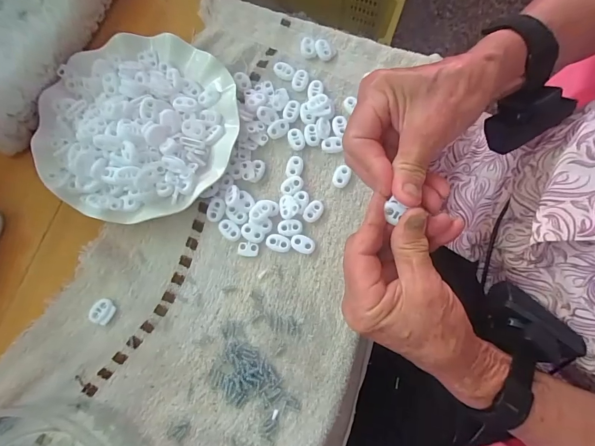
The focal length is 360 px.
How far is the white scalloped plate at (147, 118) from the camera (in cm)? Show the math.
Endpoints: (32, 137), (237, 136)
Actual size ≈ 18.9 cm
Size in pixels = √((237 − 32)² + (137 − 136)²) = 205 px
Distance from the camera = focal length × actual size / size in pixels = 360 × 18.9 / 205 = 33.2 cm
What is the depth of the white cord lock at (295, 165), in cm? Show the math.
Endpoints: (294, 155), (294, 175)
Actual size ≈ 1.9 cm
Size in pixels = 175 − 155 = 20 px
Distance from the camera = focal length × actual size / size in pixels = 360 × 1.9 / 20 = 34.2 cm
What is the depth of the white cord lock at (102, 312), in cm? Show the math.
Endpoints: (110, 299), (95, 323)
Actual size ≈ 2.5 cm
Size in pixels = √((110 − 95)² + (323 − 299)²) = 28 px
Distance from the camera = focal length × actual size / size in pixels = 360 × 2.5 / 28 = 32.1 cm
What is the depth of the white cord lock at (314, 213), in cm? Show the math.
Endpoints: (321, 202), (305, 220)
Actual size ≈ 2.3 cm
Size in pixels = √((321 − 305)² + (220 − 202)²) = 24 px
Distance from the camera = focal length × actual size / size in pixels = 360 × 2.3 / 24 = 34.5 cm
